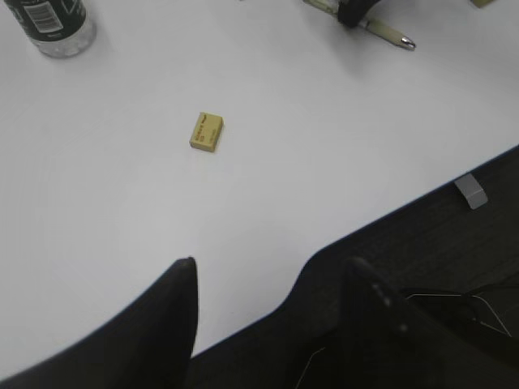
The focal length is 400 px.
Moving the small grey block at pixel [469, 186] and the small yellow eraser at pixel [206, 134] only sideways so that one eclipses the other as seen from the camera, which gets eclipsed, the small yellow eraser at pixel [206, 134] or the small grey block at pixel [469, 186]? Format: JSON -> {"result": "the small grey block"}
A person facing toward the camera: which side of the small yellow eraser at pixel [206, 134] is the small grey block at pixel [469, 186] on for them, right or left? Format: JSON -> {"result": "left"}
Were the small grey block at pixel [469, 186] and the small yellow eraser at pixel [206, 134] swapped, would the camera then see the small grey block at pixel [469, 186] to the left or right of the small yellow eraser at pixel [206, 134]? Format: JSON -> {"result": "left"}
